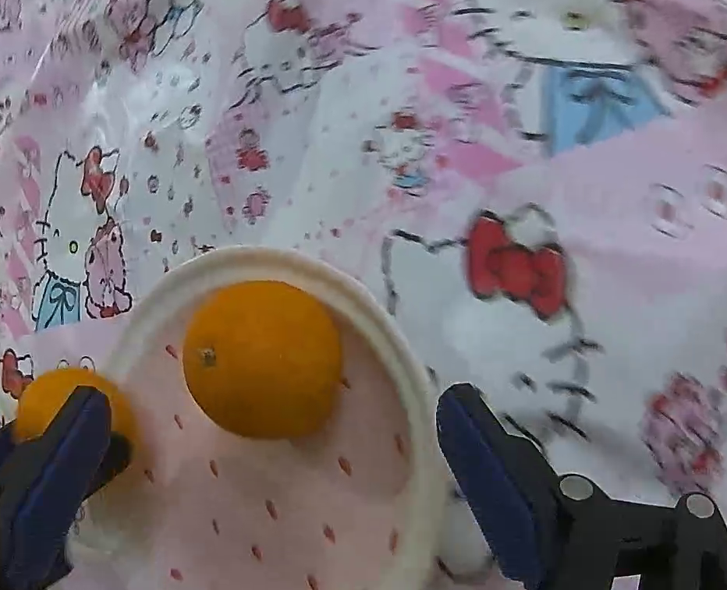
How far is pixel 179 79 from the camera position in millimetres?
260

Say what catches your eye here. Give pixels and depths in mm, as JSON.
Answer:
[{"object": "white plate", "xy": [418, 385], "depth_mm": 163}]

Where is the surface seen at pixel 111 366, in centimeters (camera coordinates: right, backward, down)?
(-13.7, -23.6, 4.2)

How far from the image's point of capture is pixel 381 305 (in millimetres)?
191

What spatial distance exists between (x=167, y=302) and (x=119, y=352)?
0.04 metres

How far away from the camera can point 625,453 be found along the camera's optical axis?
0.450 feet

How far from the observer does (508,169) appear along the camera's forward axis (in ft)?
0.56

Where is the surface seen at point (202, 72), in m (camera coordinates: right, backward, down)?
(-0.092, -0.251, -0.132)

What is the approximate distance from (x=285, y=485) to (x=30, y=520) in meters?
0.15

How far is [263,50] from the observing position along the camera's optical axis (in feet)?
0.71

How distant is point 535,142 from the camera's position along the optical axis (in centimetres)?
16.7

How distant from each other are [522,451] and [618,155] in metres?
0.12

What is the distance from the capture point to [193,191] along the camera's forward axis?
236mm

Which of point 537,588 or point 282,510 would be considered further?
point 282,510

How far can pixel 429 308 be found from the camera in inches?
7.12

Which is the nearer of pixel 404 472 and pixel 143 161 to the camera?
pixel 404 472

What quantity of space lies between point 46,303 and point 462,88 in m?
0.29

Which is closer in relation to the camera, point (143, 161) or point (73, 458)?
point (73, 458)
